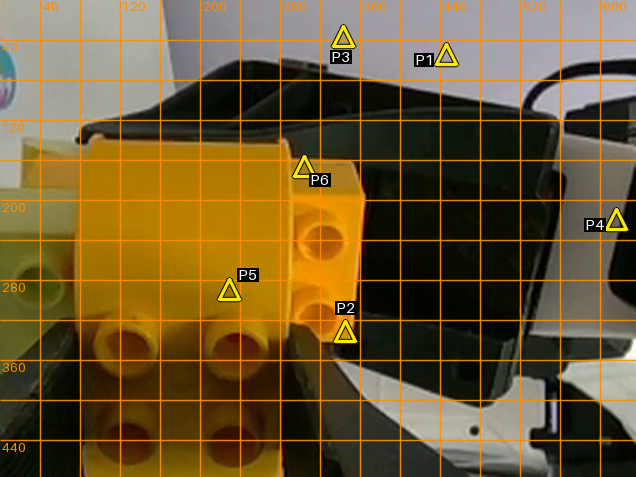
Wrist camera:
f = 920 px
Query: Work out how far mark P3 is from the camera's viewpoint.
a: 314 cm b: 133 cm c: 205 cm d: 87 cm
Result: d
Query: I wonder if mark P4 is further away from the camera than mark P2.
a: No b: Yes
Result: b
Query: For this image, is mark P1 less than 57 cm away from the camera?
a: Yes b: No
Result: b
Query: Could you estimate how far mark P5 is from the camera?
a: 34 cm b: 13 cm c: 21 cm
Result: b
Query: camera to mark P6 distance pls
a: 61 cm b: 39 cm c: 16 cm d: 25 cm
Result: c
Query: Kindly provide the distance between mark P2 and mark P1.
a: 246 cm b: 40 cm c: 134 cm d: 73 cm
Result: d
